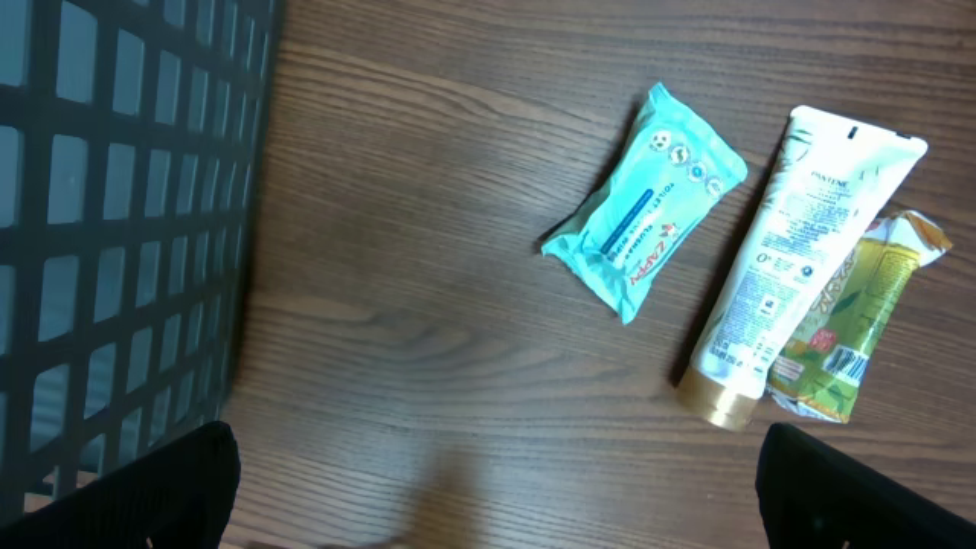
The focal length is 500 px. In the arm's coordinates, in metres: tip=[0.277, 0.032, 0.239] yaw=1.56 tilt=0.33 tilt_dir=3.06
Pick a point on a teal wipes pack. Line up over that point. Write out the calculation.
Teal wipes pack: pixel (615, 243)
Spot straight below the gripper: (480, 278)
Gap right in the picture ~ 0.084 m
Gap up in the picture ~ 0.028 m
Picture right, in the arm's axes = (cos(yaw), sin(yaw)) = (cos(1.56), sin(1.56)) = (0.011, 1.000)
Picture up, in the arm's axes = (-sin(yaw), cos(yaw)) = (-1.000, 0.011)
Move = gap right * picture right + gap up * picture up = 0.084 * (0.011, 1.000) + 0.028 * (-1.000, 0.011) = (-0.027, 0.084) m
Target = tip + move = (0.277, 0.032) + (-0.027, 0.084) = (0.250, 0.116) m
Distance to move = sqrt((-0.027)**2 + 0.084**2) = 0.088 m
Lined up before moving (within 0.02 m)? 0.088 >= 0.02, so no
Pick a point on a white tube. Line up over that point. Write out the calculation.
White tube: pixel (845, 160)
Spot straight below the gripper: (480, 278)
Gap right in the picture ~ 0.229 m
Gap up in the picture ~ 0.080 m
Picture right, in the arm's axes = (cos(yaw), sin(yaw)) = (cos(1.56), sin(1.56)) = (0.011, 1.000)
Picture up, in the arm's axes = (-sin(yaw), cos(yaw)) = (-1.000, 0.011)
Move = gap right * picture right + gap up * picture up = 0.229 * (0.011, 1.000) + 0.080 * (-1.000, 0.011) = (-0.077, 0.230) m
Target = tip + move = (0.277, 0.032) + (-0.077, 0.230) = (0.200, 0.262) m
Distance to move = sqrt((-0.077)**2 + 0.230**2) = 0.243 m
Lined up before moving (within 0.02 m)? 0.243 >= 0.02, so no
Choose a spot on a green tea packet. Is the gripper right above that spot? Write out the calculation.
Green tea packet: pixel (818, 371)
Spot straight below the gripper: (480, 278)
Gap right in the picture ~ 0.209 m
Gap up in the picture ~ -0.050 m
Picture right, in the arm's axes = (cos(yaw), sin(yaw)) = (cos(1.56), sin(1.56)) = (0.011, 1.000)
Picture up, in the arm's axes = (-sin(yaw), cos(yaw)) = (-1.000, 0.011)
Move = gap right * picture right + gap up * picture up = 0.209 * (0.011, 1.000) + (-0.050) * (-1.000, 0.011) = (0.052, 0.208) m
Target = tip + move = (0.277, 0.032) + (0.052, 0.208) = (0.329, 0.240) m
Distance to move = sqrt(0.052**2 + 0.208**2) = 0.214 m
Lined up (within 0.02 m)? 0.214 >= 0.02, so no
